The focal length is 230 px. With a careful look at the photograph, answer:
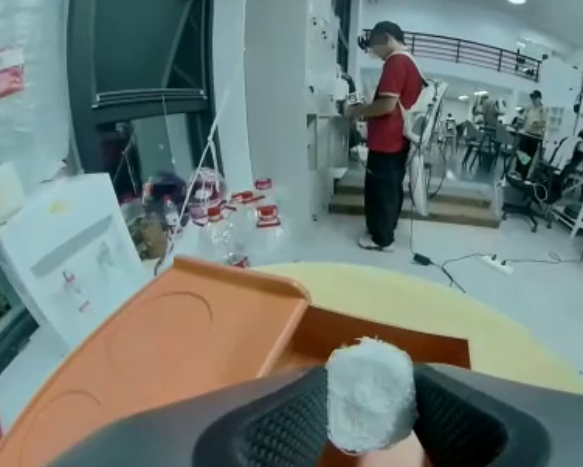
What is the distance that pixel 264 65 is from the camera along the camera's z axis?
4.552 feet

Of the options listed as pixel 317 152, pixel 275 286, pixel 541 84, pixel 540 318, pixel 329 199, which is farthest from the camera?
pixel 541 84

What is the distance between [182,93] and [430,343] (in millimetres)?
1737

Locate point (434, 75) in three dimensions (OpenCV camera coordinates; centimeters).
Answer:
(388.4, -489.2, 540.9)

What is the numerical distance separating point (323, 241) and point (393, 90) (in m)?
1.157

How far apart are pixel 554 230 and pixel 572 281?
1003 millimetres

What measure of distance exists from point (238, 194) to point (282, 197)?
39.4 centimetres

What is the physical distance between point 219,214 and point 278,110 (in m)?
0.790

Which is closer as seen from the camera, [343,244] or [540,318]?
[540,318]

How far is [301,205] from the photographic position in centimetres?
172.8

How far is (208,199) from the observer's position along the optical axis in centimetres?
146.5

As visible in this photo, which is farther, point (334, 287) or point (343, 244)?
point (343, 244)

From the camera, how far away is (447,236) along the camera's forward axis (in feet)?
5.483

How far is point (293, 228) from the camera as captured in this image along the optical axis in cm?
183.1

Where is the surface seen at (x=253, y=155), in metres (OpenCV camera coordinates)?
(-0.279, -0.544, 1.681)

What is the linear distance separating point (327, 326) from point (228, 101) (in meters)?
1.749

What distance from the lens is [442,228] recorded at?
5.870 feet

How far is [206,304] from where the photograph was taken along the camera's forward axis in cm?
18.0

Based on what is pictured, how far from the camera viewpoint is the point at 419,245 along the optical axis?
1.606 metres

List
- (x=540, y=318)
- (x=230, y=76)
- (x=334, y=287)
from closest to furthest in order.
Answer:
1. (x=334, y=287)
2. (x=540, y=318)
3. (x=230, y=76)

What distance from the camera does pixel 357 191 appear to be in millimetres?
2415

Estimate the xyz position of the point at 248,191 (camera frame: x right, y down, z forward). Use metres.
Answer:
(-0.257, -0.249, 1.445)

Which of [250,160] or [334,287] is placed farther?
[250,160]
